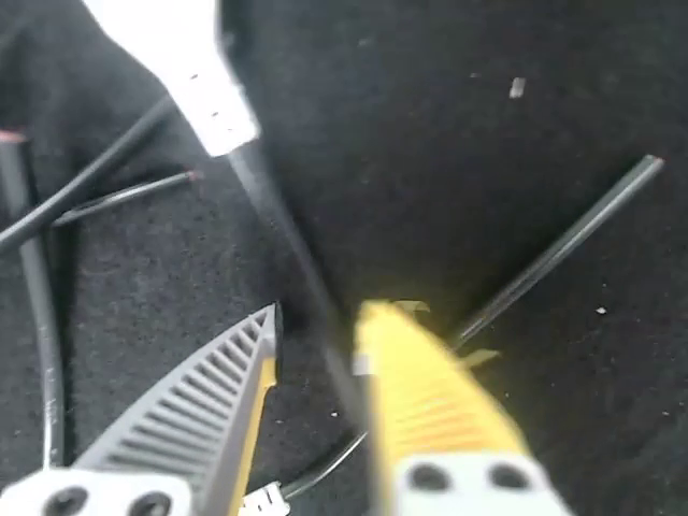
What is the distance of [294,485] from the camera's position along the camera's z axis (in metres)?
0.149

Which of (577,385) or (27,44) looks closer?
(27,44)

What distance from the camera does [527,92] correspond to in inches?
4.33

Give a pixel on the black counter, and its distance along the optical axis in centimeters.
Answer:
(452,119), 11.2 centimeters

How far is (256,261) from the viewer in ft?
0.405

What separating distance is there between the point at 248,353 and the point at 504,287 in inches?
2.65

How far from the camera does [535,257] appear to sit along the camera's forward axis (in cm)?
12.4

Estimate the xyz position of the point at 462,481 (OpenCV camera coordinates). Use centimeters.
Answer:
(2.0, 3.4, 7.3)

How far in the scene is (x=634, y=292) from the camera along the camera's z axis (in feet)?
0.418

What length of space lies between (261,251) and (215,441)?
5.1 centimetres

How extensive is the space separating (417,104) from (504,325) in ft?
0.205

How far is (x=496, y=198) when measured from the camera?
0.118 meters

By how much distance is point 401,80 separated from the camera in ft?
0.358

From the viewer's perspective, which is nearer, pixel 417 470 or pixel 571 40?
pixel 417 470

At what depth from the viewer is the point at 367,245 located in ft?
0.402

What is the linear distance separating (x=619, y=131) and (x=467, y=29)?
0.043m

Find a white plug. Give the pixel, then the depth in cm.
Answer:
(205,81), 10.8 cm

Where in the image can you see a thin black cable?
(274, 220)

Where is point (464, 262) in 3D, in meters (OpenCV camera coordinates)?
(0.034, 0.003, 0.124)

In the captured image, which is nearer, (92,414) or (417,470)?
(417,470)
